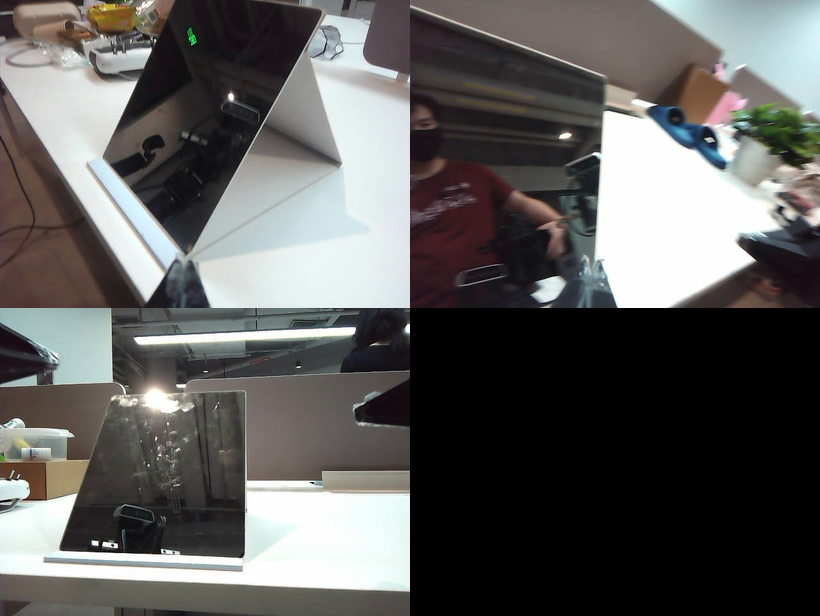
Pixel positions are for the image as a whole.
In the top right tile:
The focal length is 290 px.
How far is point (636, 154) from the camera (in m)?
0.709
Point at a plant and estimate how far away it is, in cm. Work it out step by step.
Pixel: (778, 131)
Edge pixels: (767, 147), (790, 108)
Apparent size = sqrt((790 - 767)**2 + (147 - 108)**2) = 45 px
Physical size ~ 13.3 cm
Depth = focal length * physical size / apparent size = 290 * 13.3 / 45 = 85.7 cm
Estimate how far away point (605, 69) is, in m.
0.950
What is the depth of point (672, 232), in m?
0.490
